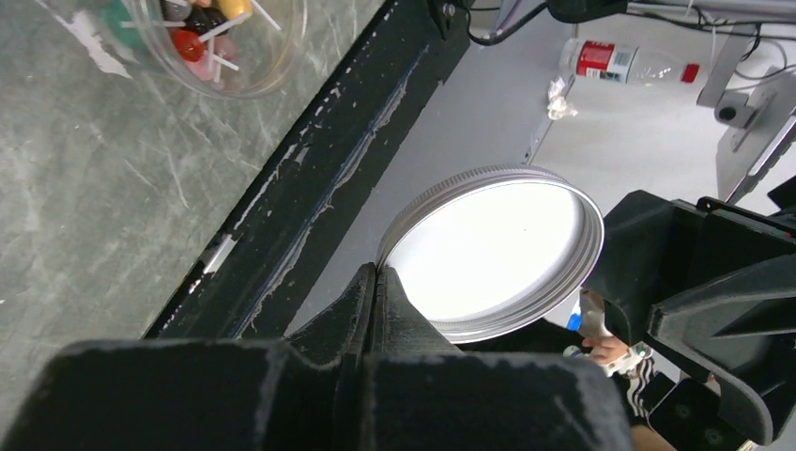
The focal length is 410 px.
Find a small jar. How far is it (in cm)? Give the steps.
Position in the image: (258, 55)
Endpoints: (107, 49), (302, 49)
Span in pixels = 302 - 107 = 195 px
Real span ≈ 12.0 cm
Depth = focal length * real span / span in pixels = 410 * 12.0 / 195 = 25.2 cm
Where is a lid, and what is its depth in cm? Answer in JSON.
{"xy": [490, 246], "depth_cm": 15.2}
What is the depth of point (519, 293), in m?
0.171
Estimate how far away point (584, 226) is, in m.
0.153
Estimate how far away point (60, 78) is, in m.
0.182
